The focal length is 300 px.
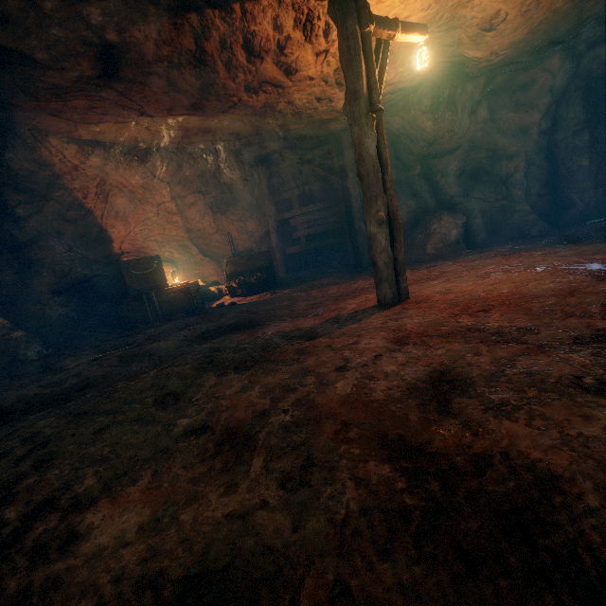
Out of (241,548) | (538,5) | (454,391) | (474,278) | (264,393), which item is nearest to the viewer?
(241,548)

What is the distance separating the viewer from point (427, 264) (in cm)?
827

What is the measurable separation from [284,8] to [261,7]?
15.3 inches

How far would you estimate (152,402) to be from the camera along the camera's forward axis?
2.67 meters

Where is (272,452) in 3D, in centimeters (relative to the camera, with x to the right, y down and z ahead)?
(-18, 89, 181)

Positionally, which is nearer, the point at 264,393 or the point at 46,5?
the point at 264,393

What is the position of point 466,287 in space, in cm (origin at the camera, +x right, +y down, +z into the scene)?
(261, -25, 484)

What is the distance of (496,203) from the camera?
34.4 ft

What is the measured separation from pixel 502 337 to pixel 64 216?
11.4 metres

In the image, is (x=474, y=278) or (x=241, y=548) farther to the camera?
(x=474, y=278)

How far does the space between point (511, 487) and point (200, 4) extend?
6469mm

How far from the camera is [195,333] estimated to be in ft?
18.1

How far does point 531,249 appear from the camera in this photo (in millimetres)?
6941

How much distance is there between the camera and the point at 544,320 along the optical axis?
305 cm

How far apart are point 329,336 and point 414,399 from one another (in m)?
1.89

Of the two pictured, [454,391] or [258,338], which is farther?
[258,338]

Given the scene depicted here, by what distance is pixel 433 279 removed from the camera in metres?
6.10

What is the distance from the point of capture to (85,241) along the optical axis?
10.2 metres

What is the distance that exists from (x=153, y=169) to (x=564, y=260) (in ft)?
37.2

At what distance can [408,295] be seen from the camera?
16.4ft

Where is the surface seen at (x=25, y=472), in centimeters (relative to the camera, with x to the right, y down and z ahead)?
(-192, 117, 209)

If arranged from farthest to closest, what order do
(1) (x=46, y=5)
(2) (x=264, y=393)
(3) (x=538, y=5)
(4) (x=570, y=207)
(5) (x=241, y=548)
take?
(4) (x=570, y=207)
(3) (x=538, y=5)
(1) (x=46, y=5)
(2) (x=264, y=393)
(5) (x=241, y=548)

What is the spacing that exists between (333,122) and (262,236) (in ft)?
18.4
